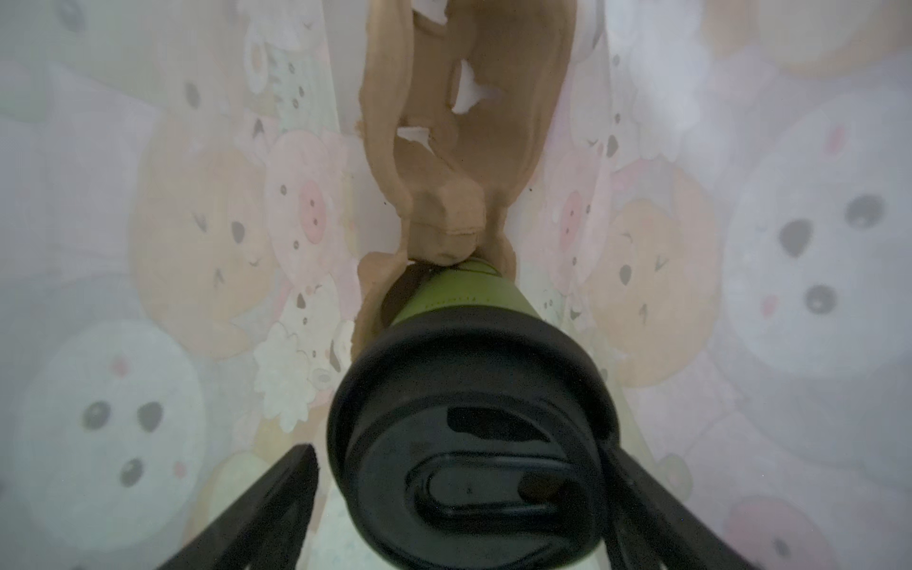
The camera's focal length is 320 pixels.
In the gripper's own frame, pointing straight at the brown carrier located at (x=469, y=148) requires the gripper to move up.
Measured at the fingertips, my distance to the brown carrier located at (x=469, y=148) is 5 in.
